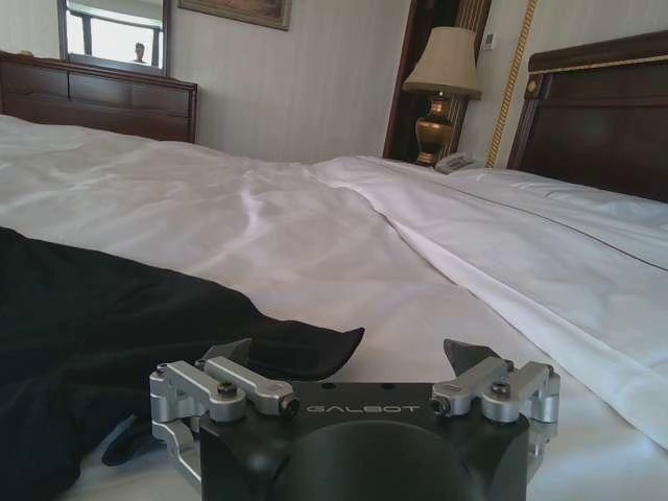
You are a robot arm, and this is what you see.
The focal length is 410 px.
**Question:** does the camera sit more than 4 meters from the spot at x=25, y=90
Write 1 for yes and 0 for no.
**Answer:** 0

**Question:** depth from camera for the spot at x=515, y=102
Answer in a sentence.
**Answer:** From where the picture was taken, the spot at x=515, y=102 is about 1.95 meters away.

**Question:** What's the distance to the spot at x=232, y=72 from the camera position? Answer in a sentence.
**Answer:** Measured from the camera, the spot at x=232, y=72 is 3.04 meters away.

**Question:** What distance is the spot at x=32, y=126 from the camera at? Answer in a sentence.
**Answer:** Along the camera's viewing axis, the spot at x=32, y=126 is 1.13 meters out.

